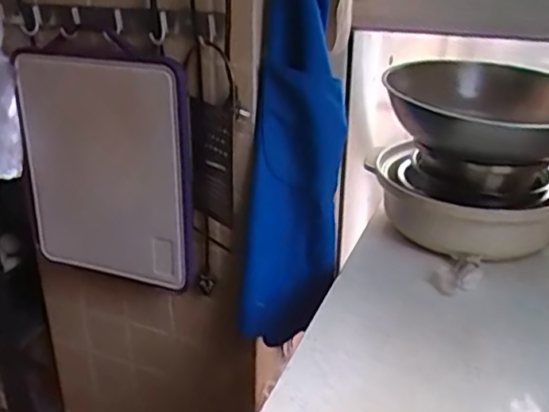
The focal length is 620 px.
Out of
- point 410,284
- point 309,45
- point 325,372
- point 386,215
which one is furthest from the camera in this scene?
point 386,215

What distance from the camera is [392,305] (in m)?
0.853

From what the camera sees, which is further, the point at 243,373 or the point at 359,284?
the point at 243,373

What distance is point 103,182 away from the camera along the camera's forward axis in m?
0.983

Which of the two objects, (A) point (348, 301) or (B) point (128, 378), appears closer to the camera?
(A) point (348, 301)

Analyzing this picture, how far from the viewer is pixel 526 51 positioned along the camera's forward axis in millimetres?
1076

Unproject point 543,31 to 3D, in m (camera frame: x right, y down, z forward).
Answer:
(0.406, -0.264, 0.965)

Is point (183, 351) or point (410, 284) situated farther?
point (183, 351)

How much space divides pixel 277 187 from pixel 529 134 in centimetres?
34.3

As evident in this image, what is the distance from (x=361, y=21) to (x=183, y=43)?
0.473 meters

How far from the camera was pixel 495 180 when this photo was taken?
2.953 feet

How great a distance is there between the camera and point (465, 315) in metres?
0.833

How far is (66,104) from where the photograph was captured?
95.9 cm

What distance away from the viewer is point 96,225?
1.024 meters

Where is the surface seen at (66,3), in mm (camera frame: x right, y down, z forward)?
(-307, -298, 906)

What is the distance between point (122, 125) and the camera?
3.066 ft

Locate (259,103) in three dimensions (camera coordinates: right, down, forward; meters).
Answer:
(-0.021, -0.143, 0.866)

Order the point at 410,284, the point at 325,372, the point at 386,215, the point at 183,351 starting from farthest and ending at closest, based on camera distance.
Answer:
the point at 183,351, the point at 386,215, the point at 410,284, the point at 325,372

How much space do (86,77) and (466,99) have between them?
641 mm

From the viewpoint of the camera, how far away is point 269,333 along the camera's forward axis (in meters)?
1.017

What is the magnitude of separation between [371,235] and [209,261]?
0.879 ft

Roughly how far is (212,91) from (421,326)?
1.379 ft

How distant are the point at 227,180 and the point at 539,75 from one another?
545 mm
